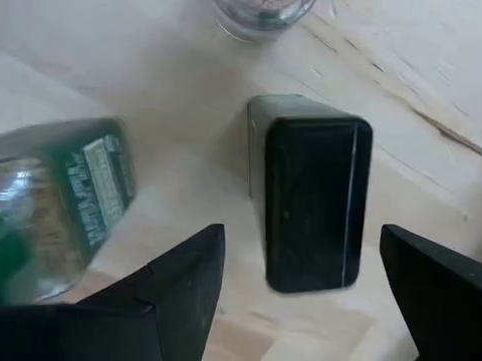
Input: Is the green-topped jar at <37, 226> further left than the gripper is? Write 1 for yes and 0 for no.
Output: 1
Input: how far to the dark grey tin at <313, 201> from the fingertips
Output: About 1.8 centimeters straight-line.
